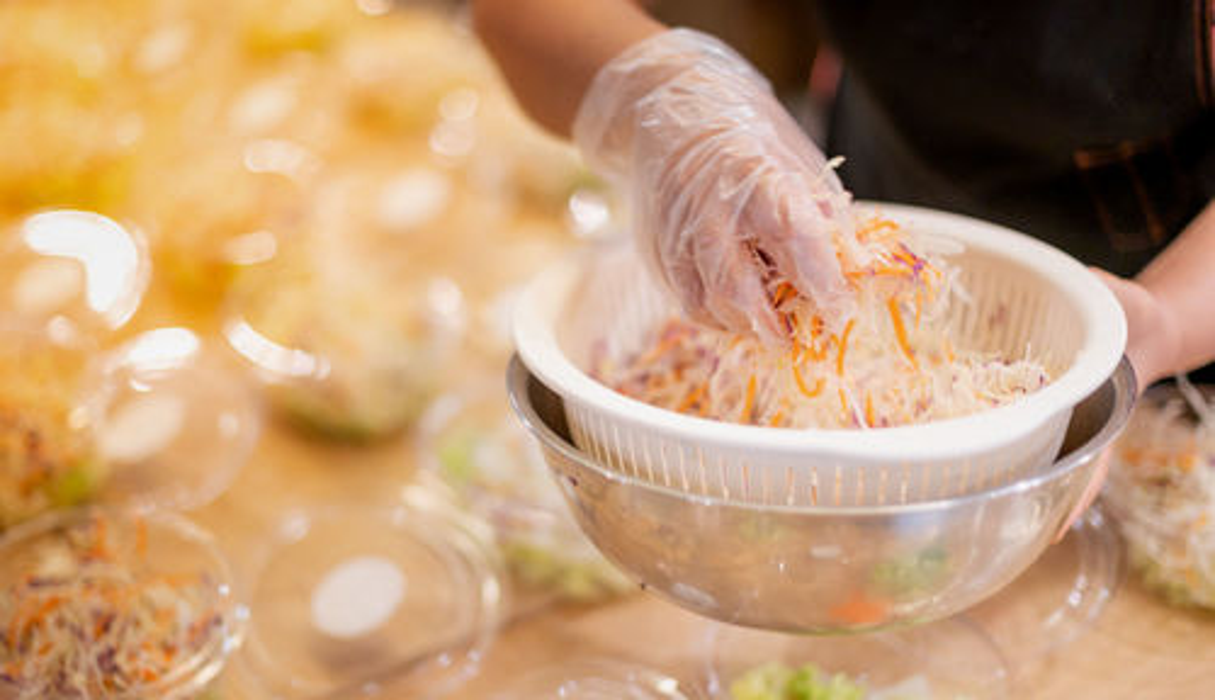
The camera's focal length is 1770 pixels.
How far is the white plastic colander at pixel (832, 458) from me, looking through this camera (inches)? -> I'd say 24 inches.
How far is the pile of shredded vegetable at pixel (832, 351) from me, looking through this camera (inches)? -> I'd say 28 inches.
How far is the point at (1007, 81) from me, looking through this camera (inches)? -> I'd say 34 inches.
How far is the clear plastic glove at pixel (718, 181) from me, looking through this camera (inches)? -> I'd say 27 inches.
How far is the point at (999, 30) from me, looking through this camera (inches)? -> I'd say 33 inches.
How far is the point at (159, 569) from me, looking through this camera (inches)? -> I'd say 31 inches.
